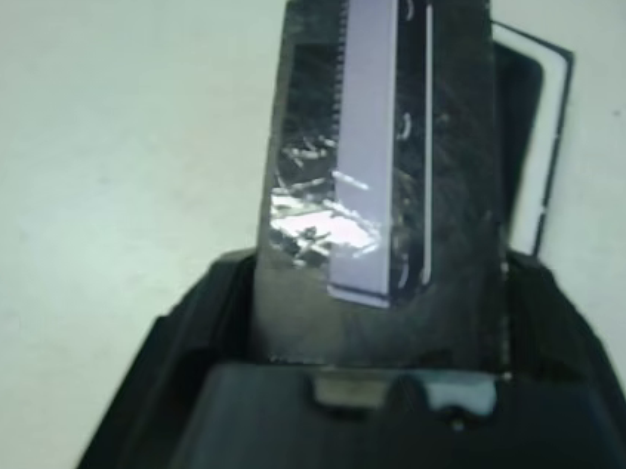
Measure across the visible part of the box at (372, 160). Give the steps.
Real size: about 5.5 cm
Opposite edges: (268, 157), (498, 164)
Size in the image = sqrt((498 - 268)^2 + (164 - 157)^2) = 230 px
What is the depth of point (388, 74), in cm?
10.7
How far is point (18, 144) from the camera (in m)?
0.15
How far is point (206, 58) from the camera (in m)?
0.17
